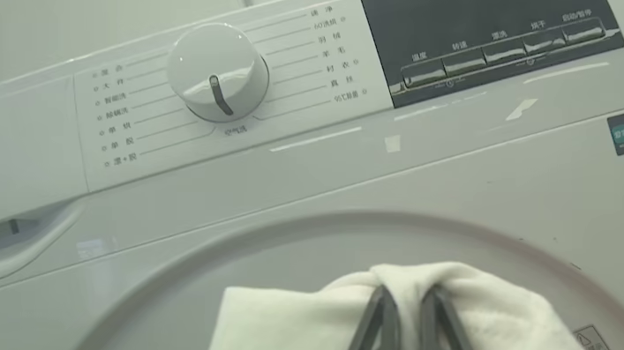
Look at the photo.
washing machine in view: Yes
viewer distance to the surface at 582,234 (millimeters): 218
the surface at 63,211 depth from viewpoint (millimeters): 265
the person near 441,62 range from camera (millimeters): Not in this picture
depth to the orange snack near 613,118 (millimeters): Not visible
